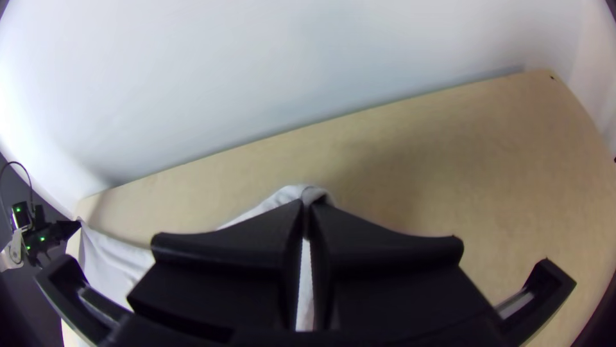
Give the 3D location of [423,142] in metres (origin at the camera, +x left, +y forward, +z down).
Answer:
(-0.095, 0.164, -0.004)

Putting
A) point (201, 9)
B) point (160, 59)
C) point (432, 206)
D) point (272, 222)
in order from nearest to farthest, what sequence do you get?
point (272, 222), point (432, 206), point (201, 9), point (160, 59)

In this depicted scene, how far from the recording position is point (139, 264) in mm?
184

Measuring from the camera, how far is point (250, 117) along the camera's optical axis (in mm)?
259

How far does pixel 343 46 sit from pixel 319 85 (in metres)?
0.05

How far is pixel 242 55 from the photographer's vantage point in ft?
0.66

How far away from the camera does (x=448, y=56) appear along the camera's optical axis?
0.665 feet

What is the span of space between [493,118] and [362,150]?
0.431 ft

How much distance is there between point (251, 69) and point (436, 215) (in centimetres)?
21.1

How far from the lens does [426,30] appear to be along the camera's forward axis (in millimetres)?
182

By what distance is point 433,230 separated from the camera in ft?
0.40

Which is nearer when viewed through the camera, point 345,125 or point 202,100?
point 345,125

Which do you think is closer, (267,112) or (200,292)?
(200,292)

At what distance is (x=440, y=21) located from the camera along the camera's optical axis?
17.2 cm

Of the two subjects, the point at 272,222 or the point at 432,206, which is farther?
the point at 432,206

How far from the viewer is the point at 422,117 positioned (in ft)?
0.58

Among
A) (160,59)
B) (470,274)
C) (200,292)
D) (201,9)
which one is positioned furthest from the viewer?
(160,59)

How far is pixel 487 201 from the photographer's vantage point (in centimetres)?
11.3

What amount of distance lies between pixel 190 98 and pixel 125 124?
136 mm

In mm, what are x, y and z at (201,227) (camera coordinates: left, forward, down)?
(104, 190, 80)

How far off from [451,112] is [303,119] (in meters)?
0.17

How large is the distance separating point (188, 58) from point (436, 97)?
25.4 cm

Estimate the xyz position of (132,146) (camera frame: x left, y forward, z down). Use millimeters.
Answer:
(287, 280, -1)
